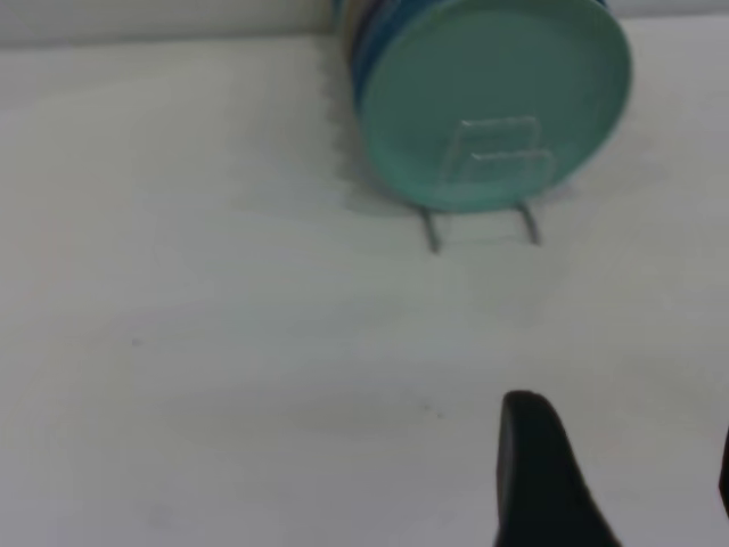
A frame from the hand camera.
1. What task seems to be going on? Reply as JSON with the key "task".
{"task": "handling plates at a rack"}
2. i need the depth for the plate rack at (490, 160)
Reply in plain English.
The estimated depth of the plate rack at (490, 160) from the camera is 52.9 cm.
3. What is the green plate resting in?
The green plate is resting in a thin wire rack on a white surface.
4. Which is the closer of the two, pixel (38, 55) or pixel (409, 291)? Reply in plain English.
Of the two, pixel (38, 55) and pixel (409, 291), the one nearest the camera is pixel (409, 291).
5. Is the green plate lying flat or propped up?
The green plate is propped up on its edge.
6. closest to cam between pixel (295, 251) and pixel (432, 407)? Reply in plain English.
Weighing pixel (295, 251) against pixel (432, 407) for camera distance, the nearer is pixel (432, 407).
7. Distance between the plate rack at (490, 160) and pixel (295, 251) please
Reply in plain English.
Straight-line distance, the plate rack at (490, 160) to pixel (295, 251): 16.7 cm.
